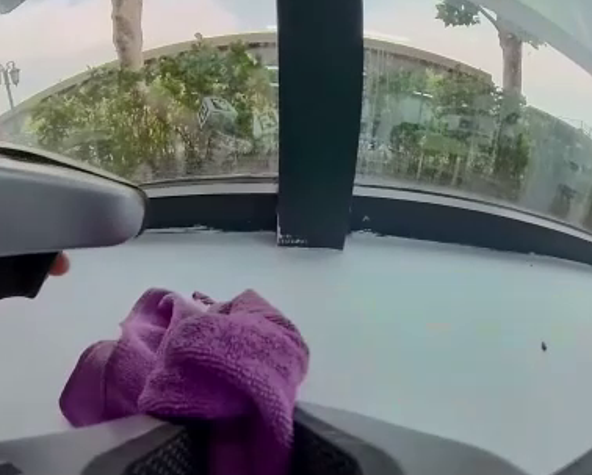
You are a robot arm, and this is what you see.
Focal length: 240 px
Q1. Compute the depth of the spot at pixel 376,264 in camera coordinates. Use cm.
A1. 25.1

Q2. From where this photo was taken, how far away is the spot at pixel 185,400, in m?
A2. 0.061

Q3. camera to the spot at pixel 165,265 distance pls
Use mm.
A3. 222

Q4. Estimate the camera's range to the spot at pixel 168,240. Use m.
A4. 0.272

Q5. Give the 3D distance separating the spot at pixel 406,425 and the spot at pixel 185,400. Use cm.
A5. 11.5

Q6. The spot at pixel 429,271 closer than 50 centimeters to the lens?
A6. yes

